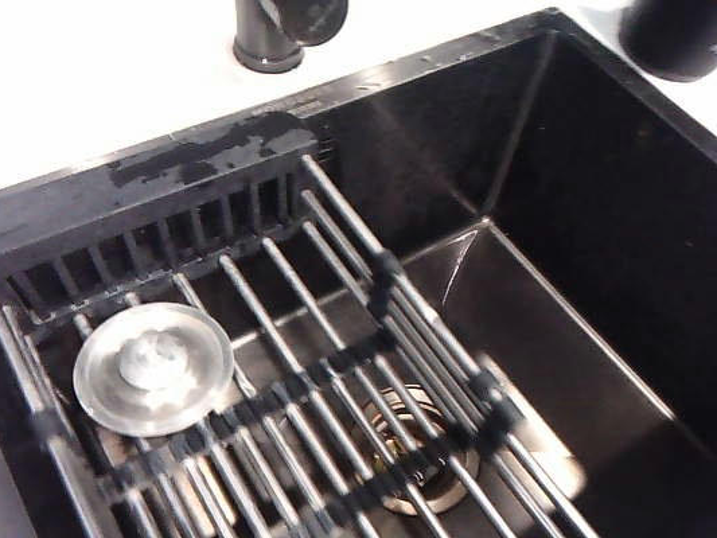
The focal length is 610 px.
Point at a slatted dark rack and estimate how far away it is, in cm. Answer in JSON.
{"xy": [217, 478], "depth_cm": 34.5}
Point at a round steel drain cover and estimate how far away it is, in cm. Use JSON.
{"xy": [155, 369], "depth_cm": 34.6}
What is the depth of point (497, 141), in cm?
54.6
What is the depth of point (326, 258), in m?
0.426
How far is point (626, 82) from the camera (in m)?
0.458
